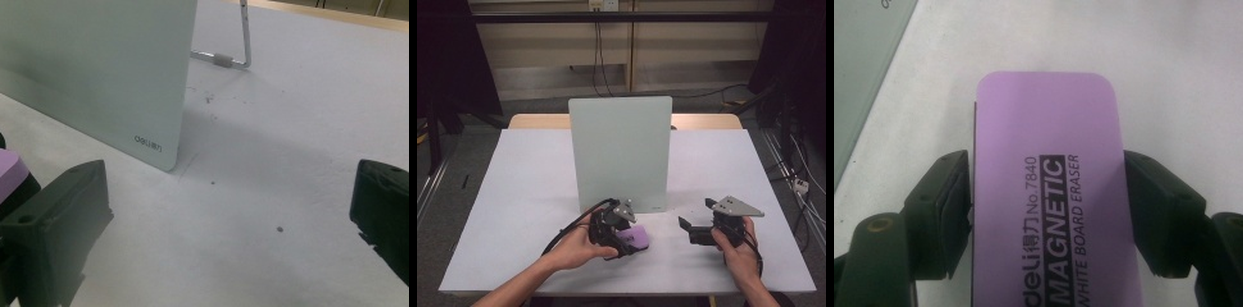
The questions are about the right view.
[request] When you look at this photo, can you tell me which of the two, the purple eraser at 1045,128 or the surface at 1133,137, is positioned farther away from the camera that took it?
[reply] The surface at 1133,137.
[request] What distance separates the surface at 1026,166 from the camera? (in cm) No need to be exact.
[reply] 8 cm.
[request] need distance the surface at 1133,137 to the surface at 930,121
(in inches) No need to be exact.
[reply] 4 in.
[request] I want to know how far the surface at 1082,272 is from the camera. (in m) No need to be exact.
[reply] 0.08 m.
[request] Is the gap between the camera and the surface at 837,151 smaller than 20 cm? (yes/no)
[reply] Yes.
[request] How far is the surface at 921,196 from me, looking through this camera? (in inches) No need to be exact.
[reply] 3 in.
